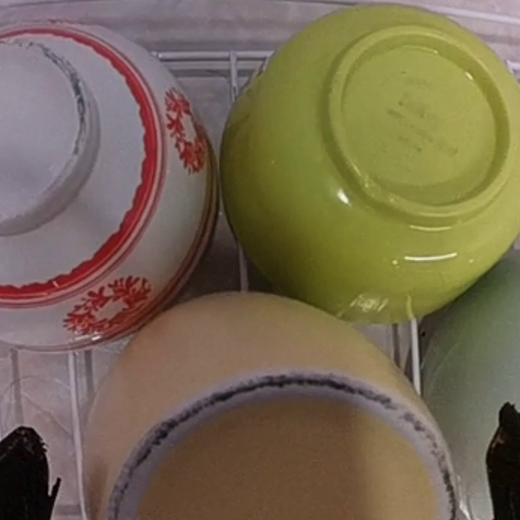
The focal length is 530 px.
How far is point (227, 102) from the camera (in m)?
0.213
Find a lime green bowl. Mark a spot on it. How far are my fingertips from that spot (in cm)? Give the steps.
Where the fingertips would meet: at (266, 457), depth ≈ 9.4 cm
Lime green bowl: at (380, 149), depth ≈ 14.2 cm
Forward = object depth − fingertip depth = 14.2 − 9.4 = 4.8 cm
Right of the fingertips ≈ 3.2 cm
Down from the fingertips ≈ -6.3 cm
Distance = √(forward² + right² + down²) = √(4.8² + 3.2² + (-6.3)²) = 8.5 cm
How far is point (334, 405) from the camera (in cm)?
7.4
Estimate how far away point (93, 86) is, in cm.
13.5
